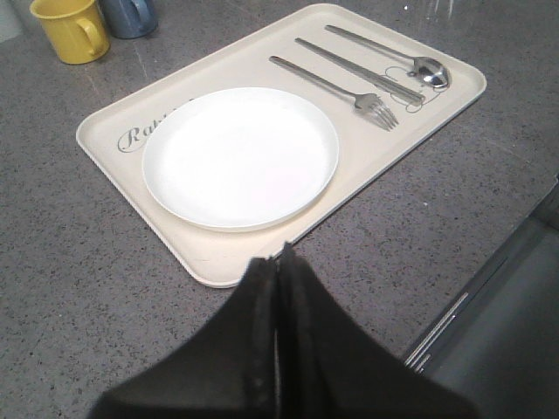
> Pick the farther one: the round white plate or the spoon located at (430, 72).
The spoon
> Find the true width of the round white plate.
Roughly 18.0 cm
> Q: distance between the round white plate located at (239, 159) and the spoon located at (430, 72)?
Roughly 24.1 cm
